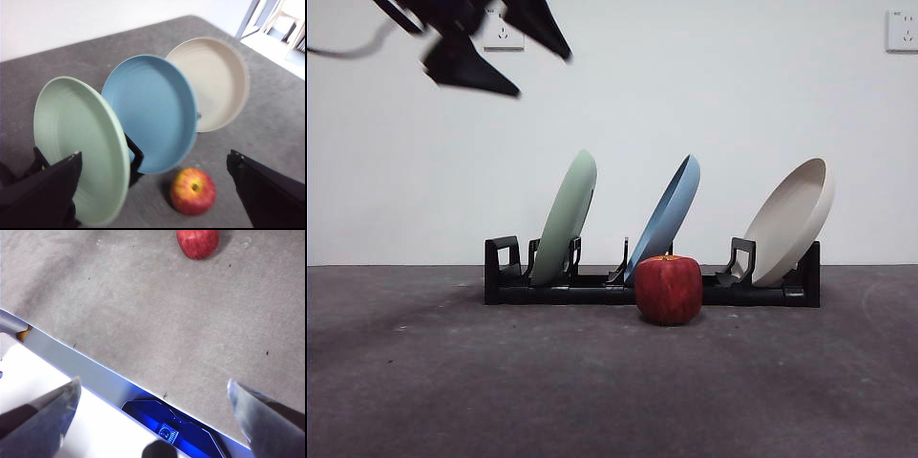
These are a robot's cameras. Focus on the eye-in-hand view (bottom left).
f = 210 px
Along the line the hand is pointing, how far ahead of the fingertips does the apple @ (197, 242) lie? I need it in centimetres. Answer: ~27.3 cm
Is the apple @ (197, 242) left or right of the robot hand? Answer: Right
